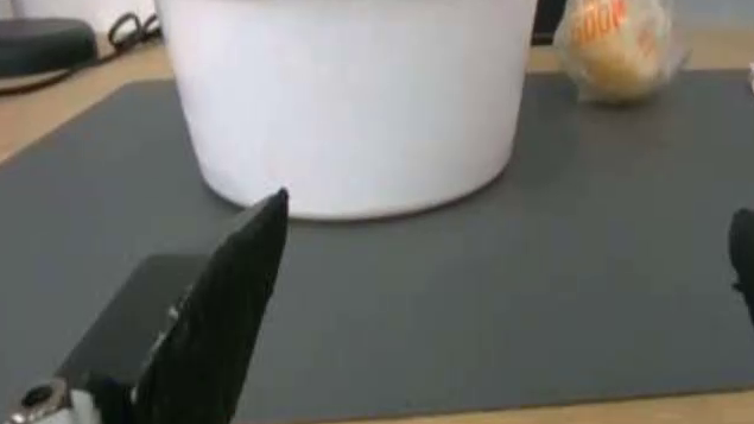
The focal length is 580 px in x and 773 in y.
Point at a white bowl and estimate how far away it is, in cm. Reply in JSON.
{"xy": [350, 75], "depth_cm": 24.6}
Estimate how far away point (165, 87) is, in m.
0.49
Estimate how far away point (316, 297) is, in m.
0.23
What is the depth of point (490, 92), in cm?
28.7
